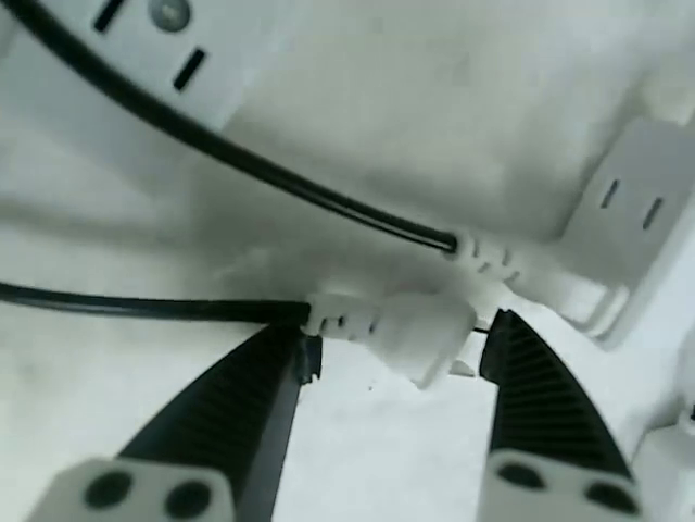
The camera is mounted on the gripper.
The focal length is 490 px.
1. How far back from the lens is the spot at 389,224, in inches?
4 inches
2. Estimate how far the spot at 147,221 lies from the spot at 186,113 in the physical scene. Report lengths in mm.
26 millimetres
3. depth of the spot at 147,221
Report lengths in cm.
10 centimetres
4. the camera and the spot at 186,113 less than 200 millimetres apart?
yes
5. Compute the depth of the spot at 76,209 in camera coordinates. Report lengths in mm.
99 millimetres
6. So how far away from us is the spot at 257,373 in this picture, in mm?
103 millimetres
